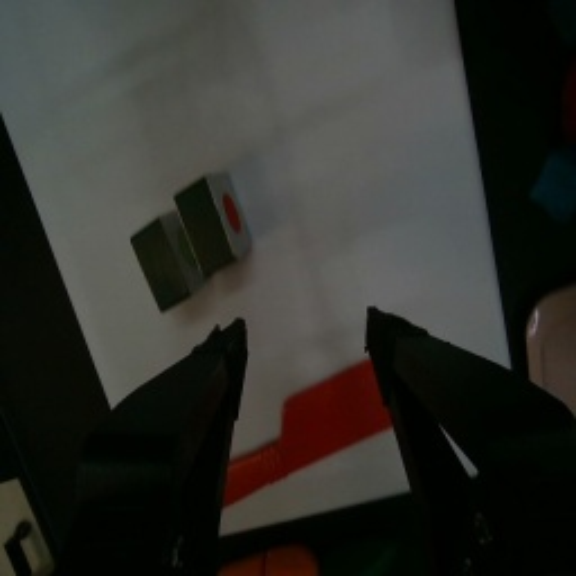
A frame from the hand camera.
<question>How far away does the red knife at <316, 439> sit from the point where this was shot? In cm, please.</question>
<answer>It's 24.8 centimeters away.</answer>
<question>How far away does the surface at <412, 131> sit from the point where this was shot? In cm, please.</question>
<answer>It's 19.7 centimeters away.</answer>
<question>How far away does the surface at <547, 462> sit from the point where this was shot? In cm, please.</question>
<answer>It's 7.1 centimeters away.</answer>
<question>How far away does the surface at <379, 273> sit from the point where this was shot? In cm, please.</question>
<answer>It's 21.5 centimeters away.</answer>
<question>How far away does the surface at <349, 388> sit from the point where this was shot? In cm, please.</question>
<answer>It's 23.5 centimeters away.</answer>
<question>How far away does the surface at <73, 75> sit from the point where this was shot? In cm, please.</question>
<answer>It's 21.6 centimeters away.</answer>
